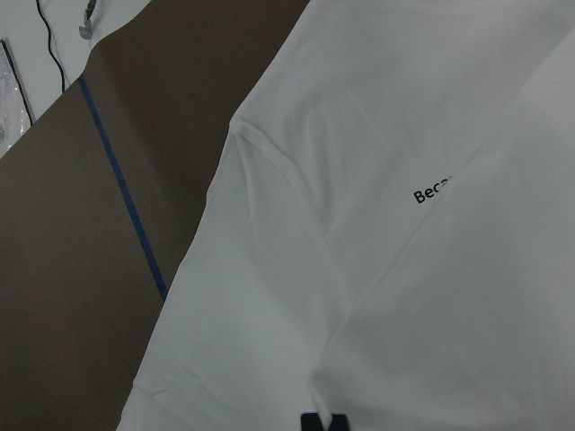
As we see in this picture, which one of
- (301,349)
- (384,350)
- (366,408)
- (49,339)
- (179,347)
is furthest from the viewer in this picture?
(49,339)

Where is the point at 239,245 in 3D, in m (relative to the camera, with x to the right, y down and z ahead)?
(-0.044, 0.028, 0.369)

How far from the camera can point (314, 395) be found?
17.5cm

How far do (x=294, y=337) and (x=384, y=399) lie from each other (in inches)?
6.11

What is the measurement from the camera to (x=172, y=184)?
40.5 cm

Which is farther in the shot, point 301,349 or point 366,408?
point 301,349

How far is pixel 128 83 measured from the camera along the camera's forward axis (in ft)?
1.418

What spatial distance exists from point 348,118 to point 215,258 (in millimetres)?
171

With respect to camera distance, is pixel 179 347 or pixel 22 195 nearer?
pixel 179 347

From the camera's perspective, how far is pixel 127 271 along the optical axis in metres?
0.431

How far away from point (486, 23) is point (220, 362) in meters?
0.341

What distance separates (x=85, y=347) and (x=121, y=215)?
0.156 metres

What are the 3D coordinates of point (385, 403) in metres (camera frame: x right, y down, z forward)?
(0.045, 0.088, 0.193)

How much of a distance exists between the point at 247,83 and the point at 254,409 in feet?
0.933

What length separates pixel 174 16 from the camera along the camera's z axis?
1.326 ft

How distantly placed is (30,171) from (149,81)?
0.214 m

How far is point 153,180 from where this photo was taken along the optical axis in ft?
1.365

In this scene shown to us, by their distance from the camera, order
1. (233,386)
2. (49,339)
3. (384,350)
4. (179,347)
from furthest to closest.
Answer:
(49,339) → (179,347) → (233,386) → (384,350)

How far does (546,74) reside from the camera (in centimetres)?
26.2

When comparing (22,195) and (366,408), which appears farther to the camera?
(22,195)

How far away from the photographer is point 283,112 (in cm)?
35.0

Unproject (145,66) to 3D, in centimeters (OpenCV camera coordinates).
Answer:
(-14.5, -15.0, 42.1)

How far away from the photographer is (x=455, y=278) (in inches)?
9.47
